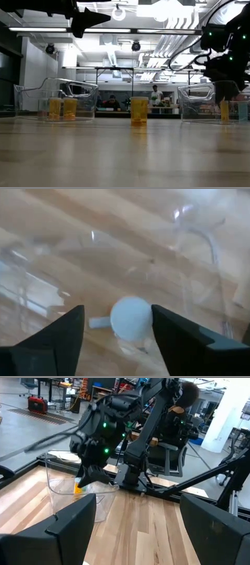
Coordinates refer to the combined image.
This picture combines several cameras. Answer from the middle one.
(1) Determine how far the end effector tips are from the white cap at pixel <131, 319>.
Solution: 0.011 meters
